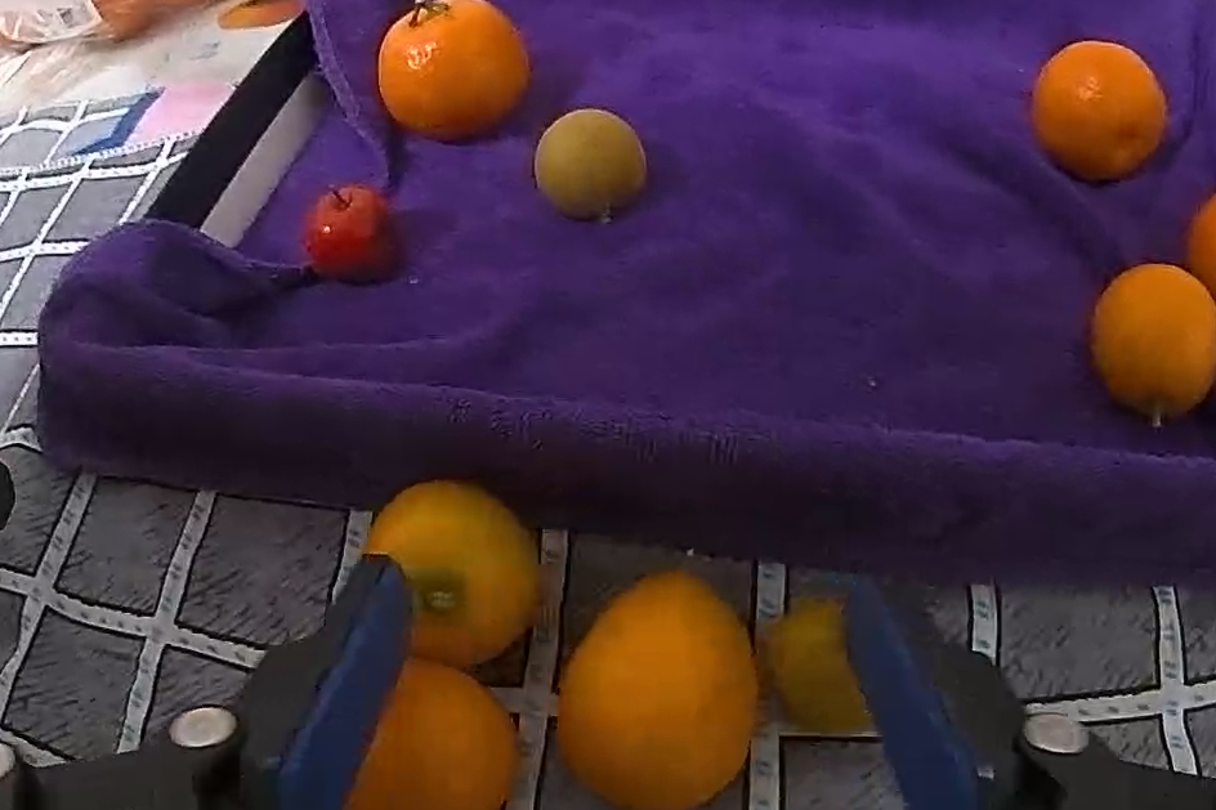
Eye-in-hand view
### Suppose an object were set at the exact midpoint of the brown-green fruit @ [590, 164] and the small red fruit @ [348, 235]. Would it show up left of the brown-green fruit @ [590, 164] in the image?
yes

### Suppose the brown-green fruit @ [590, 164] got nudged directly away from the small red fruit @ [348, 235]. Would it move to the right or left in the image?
right

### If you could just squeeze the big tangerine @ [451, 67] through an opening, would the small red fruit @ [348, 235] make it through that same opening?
yes

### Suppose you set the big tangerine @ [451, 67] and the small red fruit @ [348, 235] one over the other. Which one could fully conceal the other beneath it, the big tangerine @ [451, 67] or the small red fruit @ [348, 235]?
the big tangerine

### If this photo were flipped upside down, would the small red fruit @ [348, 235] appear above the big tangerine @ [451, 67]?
yes

